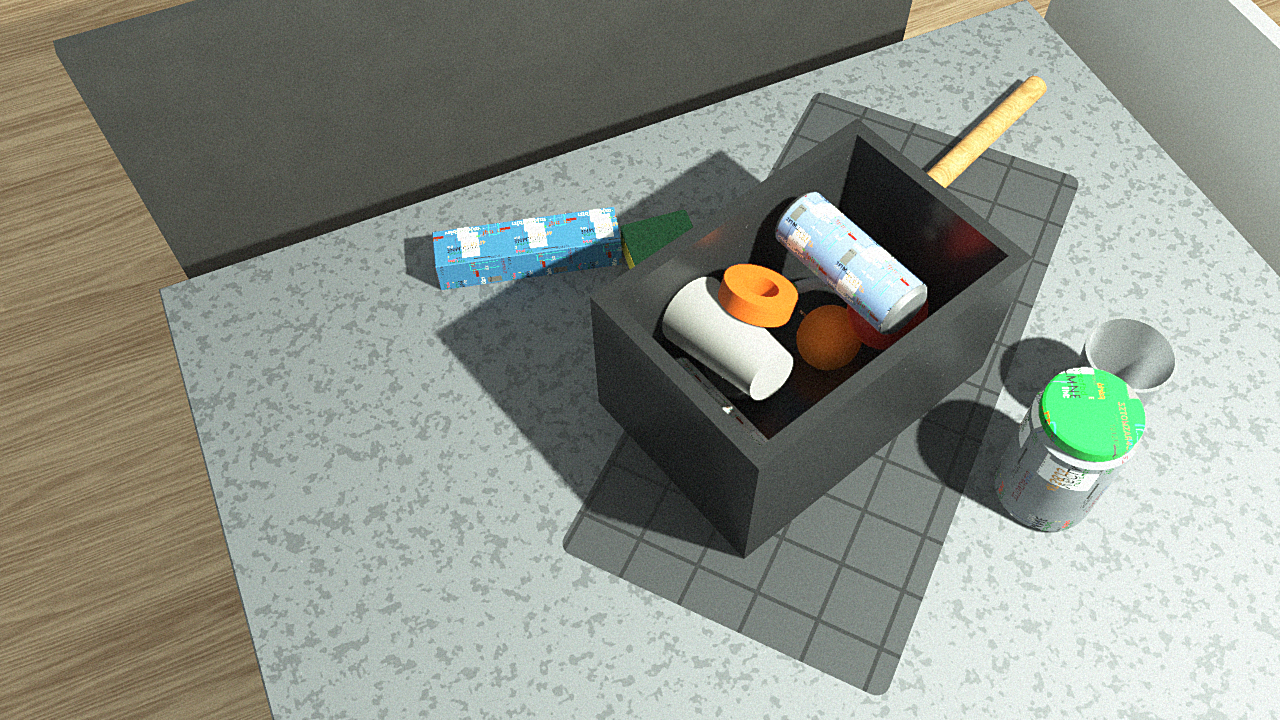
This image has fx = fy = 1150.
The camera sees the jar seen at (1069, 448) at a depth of 87 cm.
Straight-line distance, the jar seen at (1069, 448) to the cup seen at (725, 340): 28 cm.
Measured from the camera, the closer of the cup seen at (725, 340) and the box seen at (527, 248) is the cup.
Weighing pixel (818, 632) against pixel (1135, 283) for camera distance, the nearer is pixel (818, 632).
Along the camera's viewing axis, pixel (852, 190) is 106 cm out.
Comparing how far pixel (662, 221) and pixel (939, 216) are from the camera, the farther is pixel (662, 221).
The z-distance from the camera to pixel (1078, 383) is 90 cm.
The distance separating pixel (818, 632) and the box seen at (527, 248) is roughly 45 cm.
